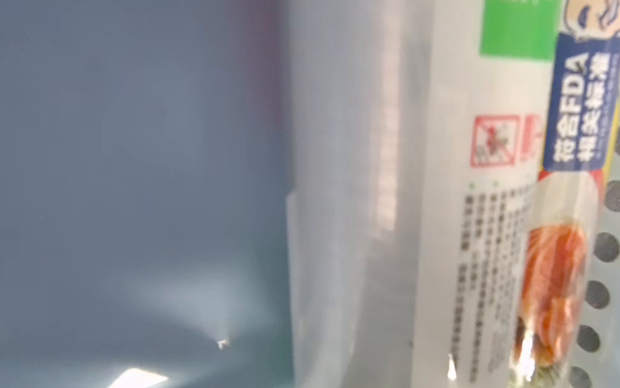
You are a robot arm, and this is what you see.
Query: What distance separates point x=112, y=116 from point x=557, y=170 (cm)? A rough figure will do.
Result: About 8 cm.
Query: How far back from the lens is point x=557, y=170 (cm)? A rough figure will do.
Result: About 8 cm.
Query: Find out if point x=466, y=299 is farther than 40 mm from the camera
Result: Yes.
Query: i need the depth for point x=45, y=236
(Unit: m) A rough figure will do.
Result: About 0.08 m.
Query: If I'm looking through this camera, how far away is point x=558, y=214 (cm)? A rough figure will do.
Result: About 9 cm.
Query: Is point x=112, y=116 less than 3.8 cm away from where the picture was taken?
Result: No.
